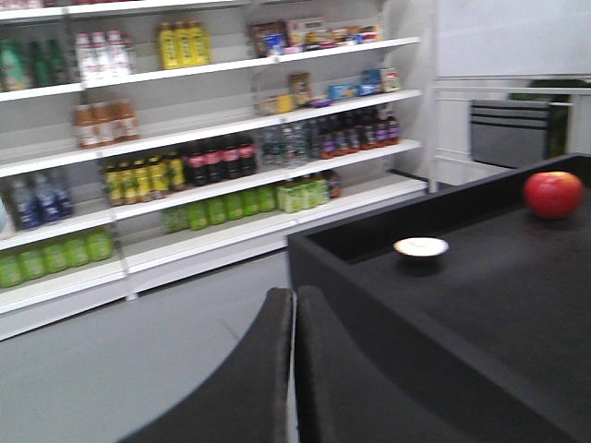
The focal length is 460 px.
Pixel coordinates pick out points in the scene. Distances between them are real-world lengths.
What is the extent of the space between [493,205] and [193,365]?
1.22 meters

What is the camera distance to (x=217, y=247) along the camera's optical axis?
2.35 meters

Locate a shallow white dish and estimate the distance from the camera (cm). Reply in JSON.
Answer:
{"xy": [422, 246], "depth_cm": 74.2}

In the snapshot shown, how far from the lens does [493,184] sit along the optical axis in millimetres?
898

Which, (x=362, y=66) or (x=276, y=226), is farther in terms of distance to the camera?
(x=362, y=66)

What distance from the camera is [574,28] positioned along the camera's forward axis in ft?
5.41

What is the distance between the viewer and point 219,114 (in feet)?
8.47

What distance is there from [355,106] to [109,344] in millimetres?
1721

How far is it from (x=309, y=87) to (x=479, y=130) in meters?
1.00

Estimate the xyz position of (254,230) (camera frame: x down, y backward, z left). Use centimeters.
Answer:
(12.0, -244.8, 20.3)

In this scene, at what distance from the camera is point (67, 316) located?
2103 millimetres

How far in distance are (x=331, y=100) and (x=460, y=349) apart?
243.9cm

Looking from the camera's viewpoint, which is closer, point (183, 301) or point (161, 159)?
point (183, 301)

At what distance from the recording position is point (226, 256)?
2388mm

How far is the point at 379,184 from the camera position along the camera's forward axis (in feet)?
9.64

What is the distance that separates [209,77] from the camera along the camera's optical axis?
2.50m

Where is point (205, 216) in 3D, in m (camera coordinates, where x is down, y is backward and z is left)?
(0.047, -2.541, 0.483)

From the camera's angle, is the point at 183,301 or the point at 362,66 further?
the point at 362,66
